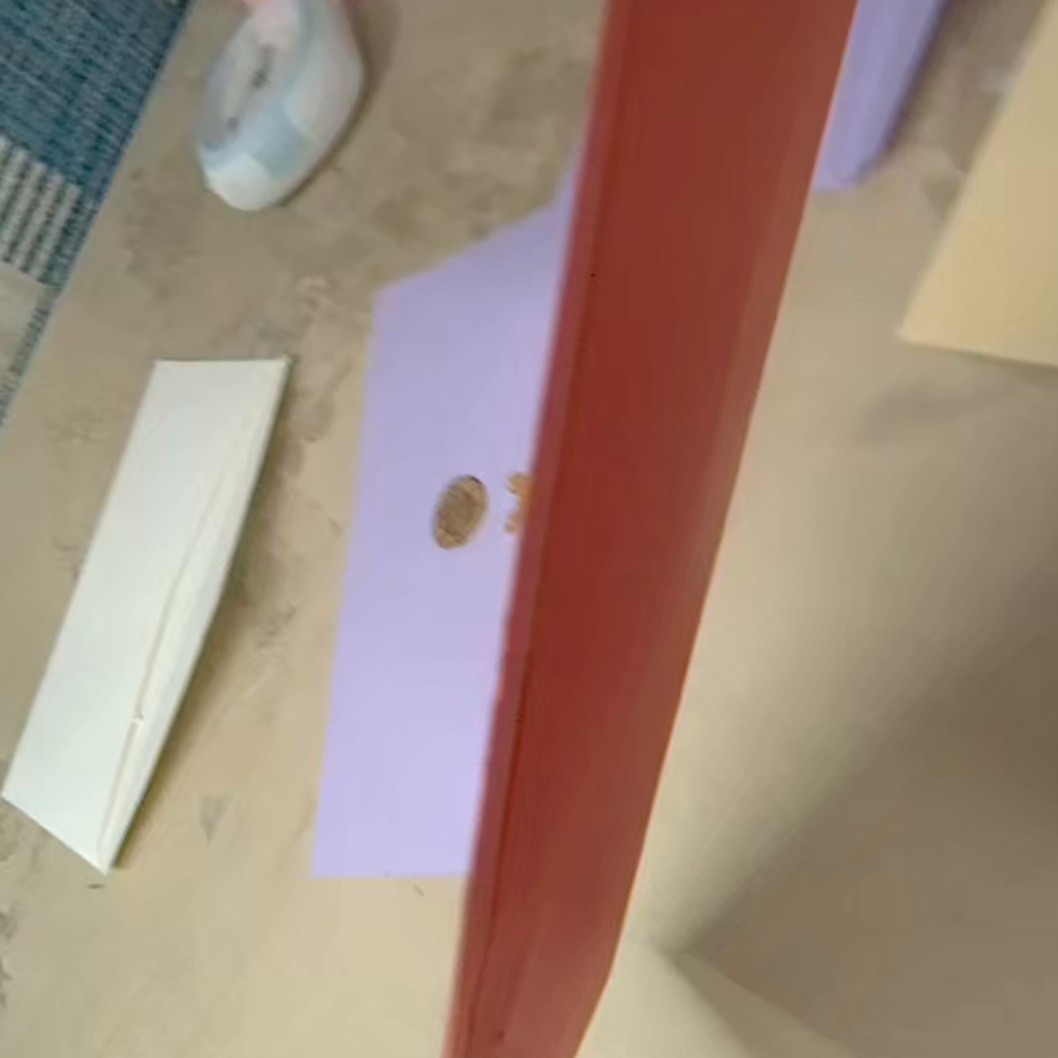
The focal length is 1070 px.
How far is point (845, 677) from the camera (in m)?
0.26
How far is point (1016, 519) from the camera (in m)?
0.24
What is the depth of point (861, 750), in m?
0.25
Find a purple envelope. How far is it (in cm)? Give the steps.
Location: (464, 326)
Edges: (378, 876), (476, 246)
Span in pixels = √((476 − 378)² + (876 − 246)²) = 638 px
True span ≈ 21.8 cm
Distance = focal length × true span / span in pixels = 1070 × 21.8 / 638 = 36.6 cm
